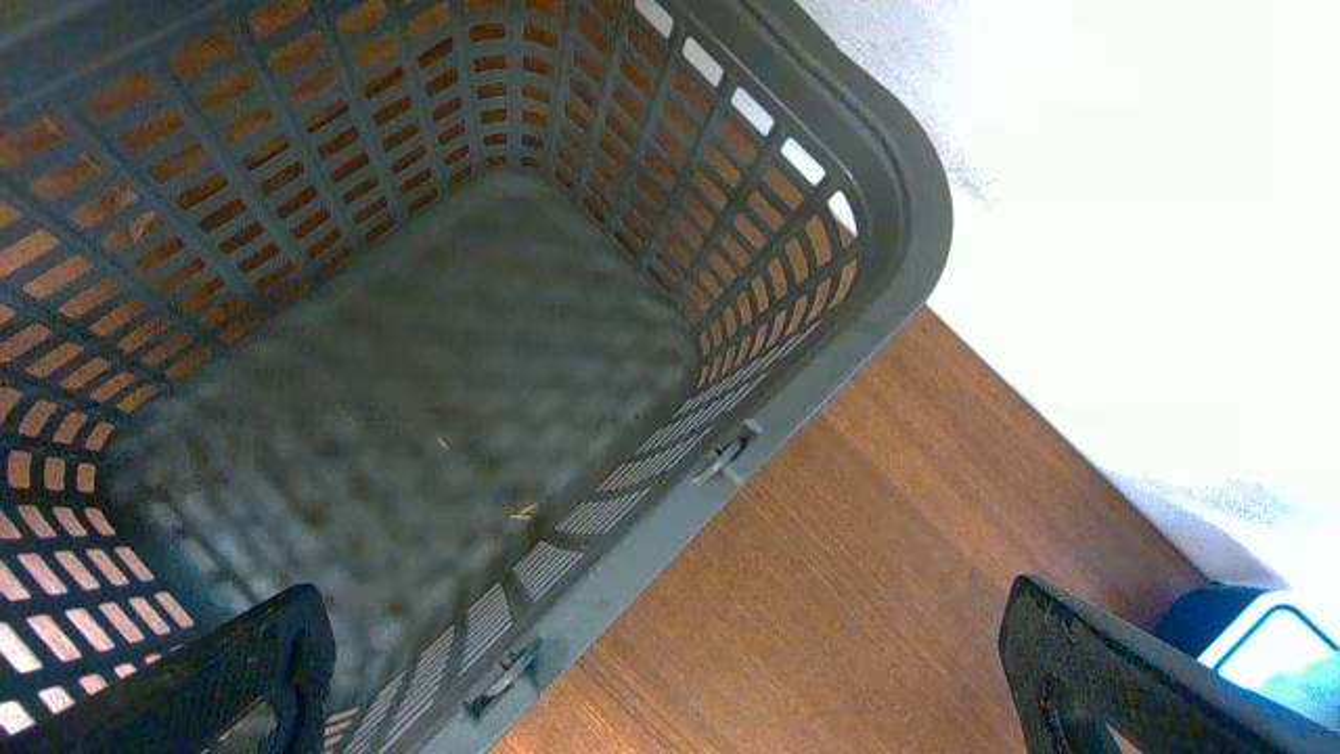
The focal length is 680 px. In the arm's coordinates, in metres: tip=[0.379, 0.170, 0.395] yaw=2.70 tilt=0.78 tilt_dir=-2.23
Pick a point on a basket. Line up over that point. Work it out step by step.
Basket: at (463, 260)
Where the gripper would land: (582, 600)
Offset right in the image ≈ -0.077 m
Offset up in the image ≈ 0.228 m
Image right, in the arm's axes = (cos(yaw), sin(yaw)) = (cos(2.70), sin(2.70)) = (-0.904, 0.427)
Image up, in the arm's axes = (-sin(yaw), cos(yaw)) = (-0.427, -0.904)
Move = offset right × image right + offset up × image up = -0.077 × (-0.904, 0.427) + 0.228 × (-0.427, -0.904) = (-0.028, -0.239) m
Target = tip + move = (0.379, 0.170) + (-0.028, -0.239) = (0.351, -0.069) m
Distance to move = √((-0.028)² + (-0.239)²) = 0.241 m
Lined up to begin with (within 0.02 m)? 0.241 ≥ 0.02, so no
